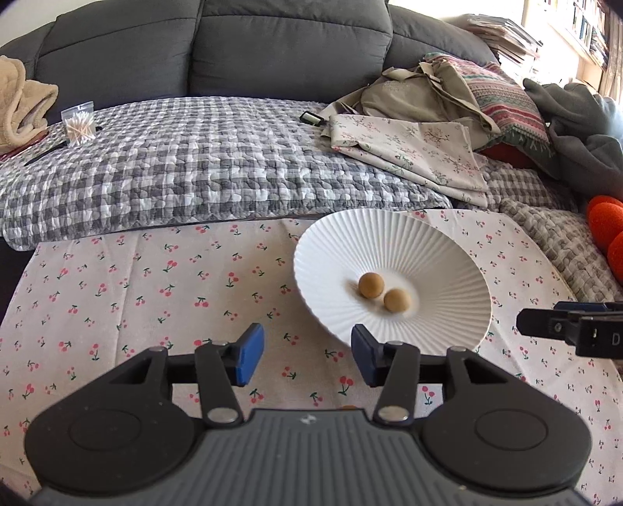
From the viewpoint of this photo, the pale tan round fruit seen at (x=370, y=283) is 293 mm away.
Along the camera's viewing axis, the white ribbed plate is 328 mm out.
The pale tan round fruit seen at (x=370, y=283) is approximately 27 mm in width.
